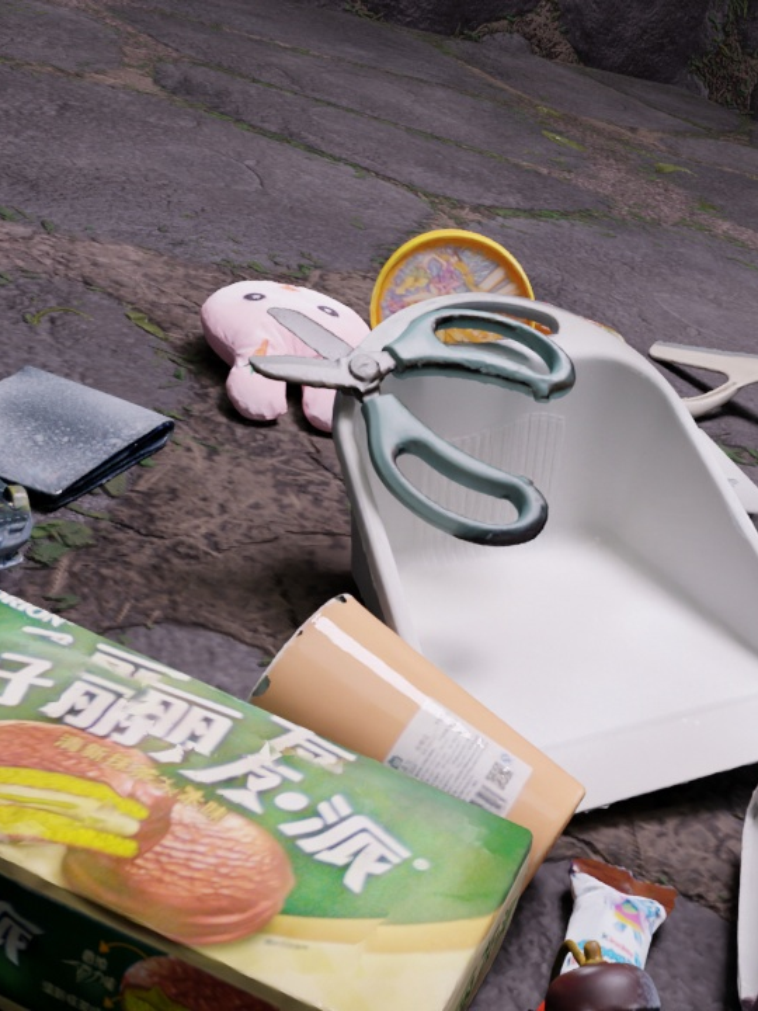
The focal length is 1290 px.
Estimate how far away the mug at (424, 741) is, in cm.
49.9
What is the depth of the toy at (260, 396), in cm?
87.1
